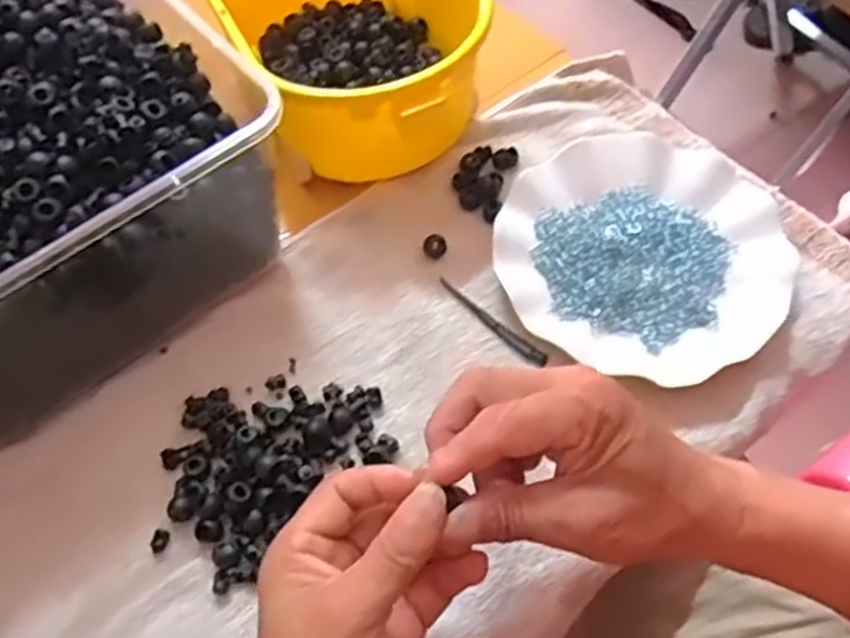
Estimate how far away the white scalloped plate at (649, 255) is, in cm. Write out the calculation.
Edges: (493, 259), (798, 259)
Real size ≈ 19.8 cm
Size in pixels = 798 − 493 = 305 px
Focal length ≈ 780 px
Depth = focal length × real size ÷ size in pixels = 780 × 19.8 ÷ 305 = 50.6 cm
